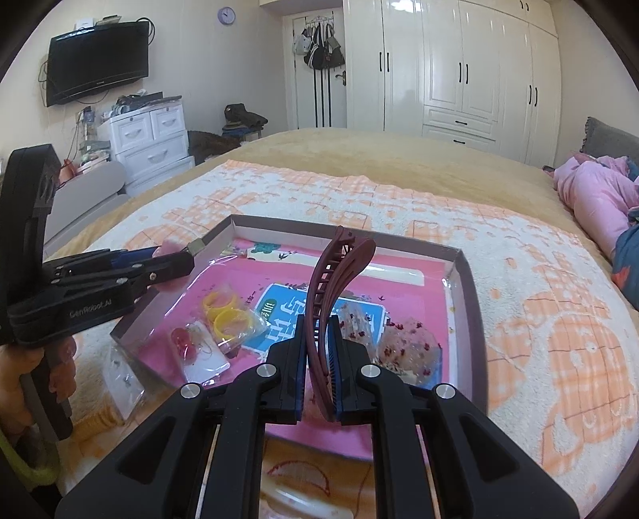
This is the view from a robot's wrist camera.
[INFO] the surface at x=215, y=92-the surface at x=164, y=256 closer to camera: surface at x=164, y=256
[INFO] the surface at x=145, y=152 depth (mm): 1073
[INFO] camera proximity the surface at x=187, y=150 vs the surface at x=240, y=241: surface at x=240, y=241
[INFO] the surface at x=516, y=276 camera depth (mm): 247
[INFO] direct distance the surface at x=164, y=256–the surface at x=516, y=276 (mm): 389
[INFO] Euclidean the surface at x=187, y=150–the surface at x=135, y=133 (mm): 428
